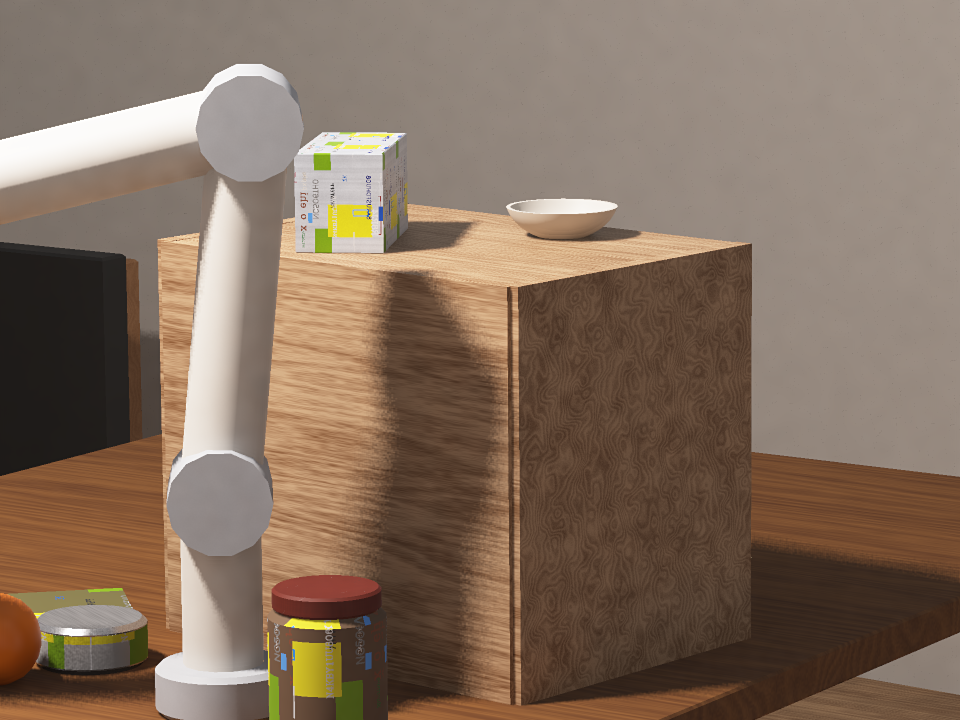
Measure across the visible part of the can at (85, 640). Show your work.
True size: about 7.9 cm
Opposite edges: (41, 640), (147, 640)
Size in the image = 147 - 41 = 106 px
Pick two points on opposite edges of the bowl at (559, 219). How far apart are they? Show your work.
True size: about 7.4 cm
Opposite edges: (512, 219), (610, 219)
Size in the image = 610 - 512 = 98 px
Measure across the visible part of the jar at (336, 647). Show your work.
True size: about 8.0 cm
Opposite edges: (268, 647), (386, 647)
Size in the image = 386 - 268 = 118 px
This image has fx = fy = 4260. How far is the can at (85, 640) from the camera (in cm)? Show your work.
Distance from the camera = focal length * true size / size in the image = 4260 * 7.9 / 106 = 317.5 cm
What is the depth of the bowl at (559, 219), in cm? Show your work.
Distance from the camera = focal length * true size / size in the image = 4260 * 7.4 / 98 = 321.7 cm
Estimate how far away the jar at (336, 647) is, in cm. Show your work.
Distance from the camera = focal length * true size / size in the image = 4260 * 8.0 / 118 = 288.8 cm
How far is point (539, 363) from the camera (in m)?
3.02
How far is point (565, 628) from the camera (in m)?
3.07
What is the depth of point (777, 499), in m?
3.74
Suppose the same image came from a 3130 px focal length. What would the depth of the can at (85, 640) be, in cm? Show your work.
Distance from the camera = focal length * true size / size in the image = 3130 * 7.9 / 106 = 233.3 cm
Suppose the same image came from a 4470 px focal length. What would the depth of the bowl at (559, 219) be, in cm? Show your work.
Distance from the camera = focal length * true size / size in the image = 4470 * 7.4 / 98 = 337.5 cm
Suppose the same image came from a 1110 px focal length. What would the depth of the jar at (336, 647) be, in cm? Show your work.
Distance from the camera = focal length * true size / size in the image = 1110 * 8.0 / 118 = 75.3 cm
